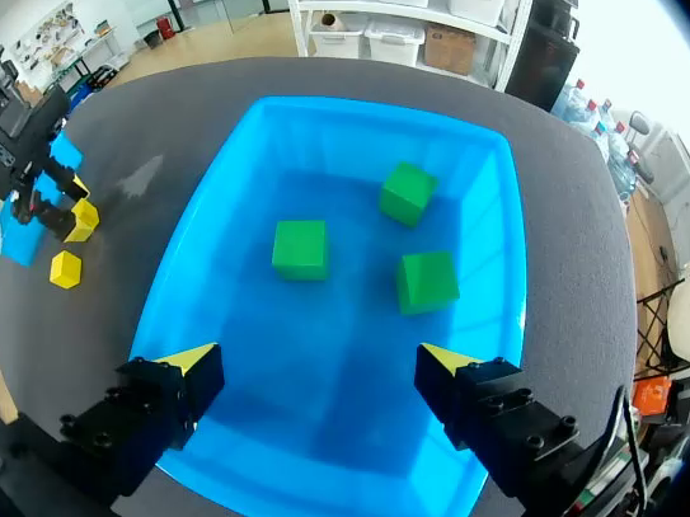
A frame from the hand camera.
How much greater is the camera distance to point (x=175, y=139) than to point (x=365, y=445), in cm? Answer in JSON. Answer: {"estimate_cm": 11.5}
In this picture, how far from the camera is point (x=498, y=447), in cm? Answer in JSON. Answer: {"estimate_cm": 4.6}
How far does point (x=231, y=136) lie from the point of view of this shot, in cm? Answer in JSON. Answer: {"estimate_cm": 14.6}
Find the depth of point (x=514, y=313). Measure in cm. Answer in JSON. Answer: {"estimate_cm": 10.3}
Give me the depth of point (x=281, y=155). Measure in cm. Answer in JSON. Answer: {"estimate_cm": 19.5}
